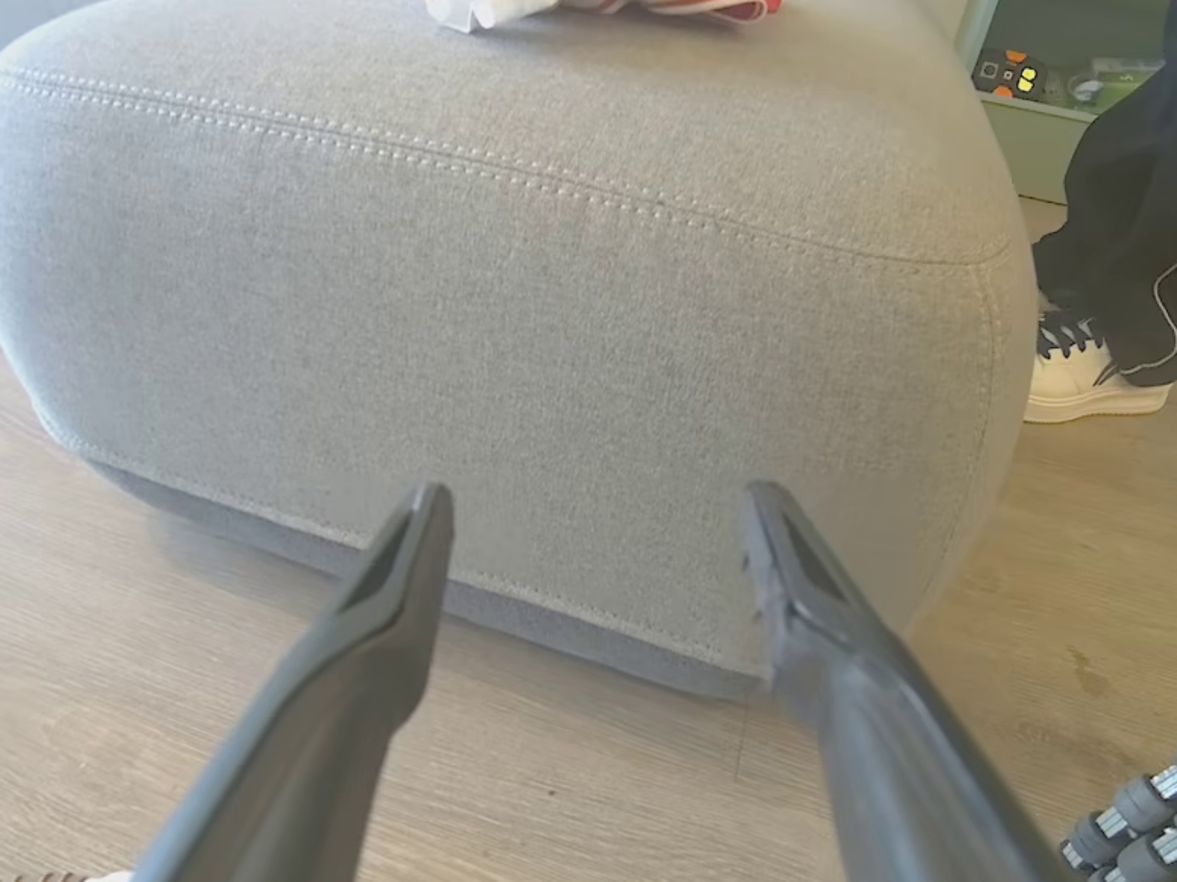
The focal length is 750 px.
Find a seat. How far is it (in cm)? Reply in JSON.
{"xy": [504, 272], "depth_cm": 30.5}
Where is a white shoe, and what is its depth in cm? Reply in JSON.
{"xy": [1086, 378], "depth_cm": 83.9}
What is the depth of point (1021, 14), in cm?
135.9
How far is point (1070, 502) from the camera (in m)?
0.736
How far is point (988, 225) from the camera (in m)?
0.312
